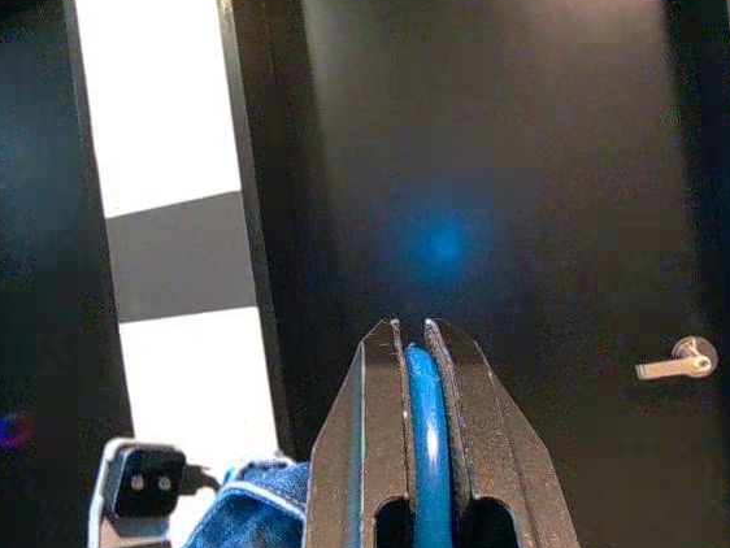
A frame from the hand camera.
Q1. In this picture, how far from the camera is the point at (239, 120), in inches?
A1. Roughly 37.5 inches from the viewpoint.

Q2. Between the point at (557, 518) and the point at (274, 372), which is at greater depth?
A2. The point at (274, 372) is more distant.

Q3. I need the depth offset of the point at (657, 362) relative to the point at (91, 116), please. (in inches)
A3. Estimated -12.2 inches.

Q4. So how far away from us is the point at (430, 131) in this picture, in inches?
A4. It's about 35.8 inches away.

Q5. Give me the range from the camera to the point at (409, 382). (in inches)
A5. The camera is 3.3 inches from the point at (409, 382).

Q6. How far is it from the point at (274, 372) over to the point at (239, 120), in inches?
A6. About 18.0 inches apart.

